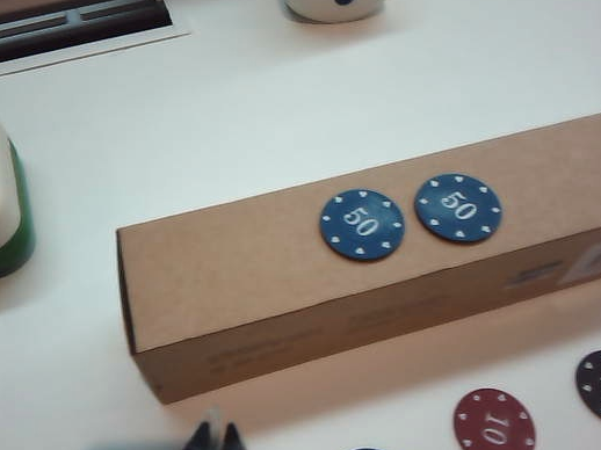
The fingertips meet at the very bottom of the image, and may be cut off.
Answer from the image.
How much farther forward along the approach axis is the box seen at 237,294 than the fingertips? -> Roughly 12.0 centimeters ahead of the tips.
What lateral offset do the fingertips have to make up to be aligned with the red chip? -> Looks like 11.9 centimeters right.
How far ahead along the tool axis is the red chip from the TCP? -> Still 11.5 centimeters.
